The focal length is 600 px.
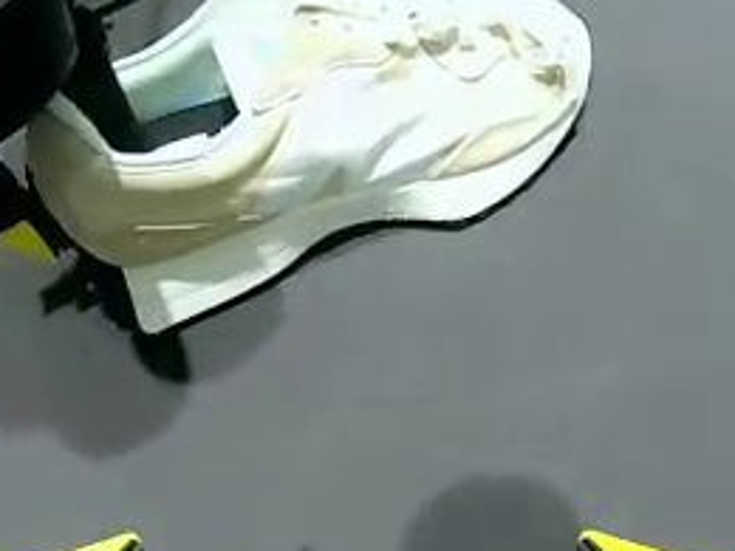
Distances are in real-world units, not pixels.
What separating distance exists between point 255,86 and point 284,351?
112 millimetres

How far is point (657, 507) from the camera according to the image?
208mm

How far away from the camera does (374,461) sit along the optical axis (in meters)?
0.228

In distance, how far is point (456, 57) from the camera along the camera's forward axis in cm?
24.6

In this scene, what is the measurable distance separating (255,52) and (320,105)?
32 mm

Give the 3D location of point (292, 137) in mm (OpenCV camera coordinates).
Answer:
(-28, -52, 219)

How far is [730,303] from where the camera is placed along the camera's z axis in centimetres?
25.8

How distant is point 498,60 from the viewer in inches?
10.25

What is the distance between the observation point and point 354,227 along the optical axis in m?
0.291

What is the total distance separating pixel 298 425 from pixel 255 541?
5.1 cm

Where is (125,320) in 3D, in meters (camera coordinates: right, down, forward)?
(-0.115, 0.020, 0.269)

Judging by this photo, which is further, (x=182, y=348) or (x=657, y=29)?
(x=657, y=29)

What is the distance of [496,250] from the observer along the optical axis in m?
0.280

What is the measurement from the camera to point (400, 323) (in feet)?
0.857

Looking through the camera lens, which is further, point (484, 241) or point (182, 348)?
point (484, 241)

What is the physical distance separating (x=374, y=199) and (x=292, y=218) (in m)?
0.037

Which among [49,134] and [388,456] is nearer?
[49,134]
